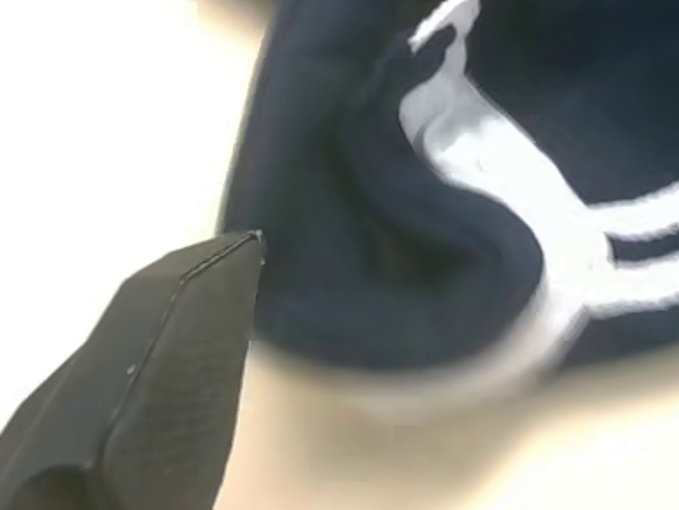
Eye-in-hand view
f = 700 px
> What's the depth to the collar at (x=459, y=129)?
around 173 millimetres
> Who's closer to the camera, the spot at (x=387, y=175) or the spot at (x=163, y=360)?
the spot at (x=163, y=360)
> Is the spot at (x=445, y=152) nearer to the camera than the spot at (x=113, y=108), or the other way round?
the spot at (x=445, y=152)
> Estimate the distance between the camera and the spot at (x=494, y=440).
around 159 millimetres
